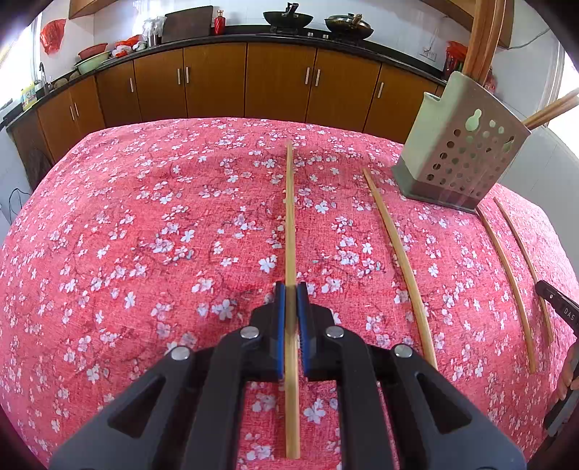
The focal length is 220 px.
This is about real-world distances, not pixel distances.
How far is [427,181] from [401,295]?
0.438 ft

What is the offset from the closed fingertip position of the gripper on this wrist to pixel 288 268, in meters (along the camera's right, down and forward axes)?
(0.001, -0.015, 0.006)

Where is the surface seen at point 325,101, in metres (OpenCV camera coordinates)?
(0.224, -0.809, 1.152)

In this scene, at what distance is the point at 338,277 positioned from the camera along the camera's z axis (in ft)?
0.465

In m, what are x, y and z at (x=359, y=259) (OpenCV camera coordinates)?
(0.051, 0.017, 0.153)

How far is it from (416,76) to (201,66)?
1.297m

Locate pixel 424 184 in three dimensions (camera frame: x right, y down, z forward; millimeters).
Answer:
(145, -54, 200)

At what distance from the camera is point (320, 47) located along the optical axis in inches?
34.64

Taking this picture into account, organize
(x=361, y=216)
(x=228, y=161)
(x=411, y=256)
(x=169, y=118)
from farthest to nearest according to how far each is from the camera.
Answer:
(x=169, y=118)
(x=228, y=161)
(x=361, y=216)
(x=411, y=256)

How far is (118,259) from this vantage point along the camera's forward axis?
0.126 m

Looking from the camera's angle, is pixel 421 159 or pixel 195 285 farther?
pixel 421 159

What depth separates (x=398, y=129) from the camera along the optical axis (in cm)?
125.0

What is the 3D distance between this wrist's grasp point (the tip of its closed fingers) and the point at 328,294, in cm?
2.5

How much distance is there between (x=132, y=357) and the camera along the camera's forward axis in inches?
3.52

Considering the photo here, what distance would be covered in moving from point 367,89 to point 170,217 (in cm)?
137.2

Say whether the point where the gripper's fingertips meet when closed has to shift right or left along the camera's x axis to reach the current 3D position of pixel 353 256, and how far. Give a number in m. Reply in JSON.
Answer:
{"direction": "right", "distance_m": 0.046}

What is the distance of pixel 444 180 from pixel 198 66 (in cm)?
138.6

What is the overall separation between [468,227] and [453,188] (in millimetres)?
51

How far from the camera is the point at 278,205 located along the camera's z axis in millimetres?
177

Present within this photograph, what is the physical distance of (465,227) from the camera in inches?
7.72

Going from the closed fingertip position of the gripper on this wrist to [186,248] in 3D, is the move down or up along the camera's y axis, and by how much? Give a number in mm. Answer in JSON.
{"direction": "up", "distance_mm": 26}

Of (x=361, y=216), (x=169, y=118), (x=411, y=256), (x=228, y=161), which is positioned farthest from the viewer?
(x=169, y=118)

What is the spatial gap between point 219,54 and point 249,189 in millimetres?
1271

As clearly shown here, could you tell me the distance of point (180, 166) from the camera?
0.197 m

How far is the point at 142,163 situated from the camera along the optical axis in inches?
7.67

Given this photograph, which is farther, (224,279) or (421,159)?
(421,159)

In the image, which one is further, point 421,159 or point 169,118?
point 169,118
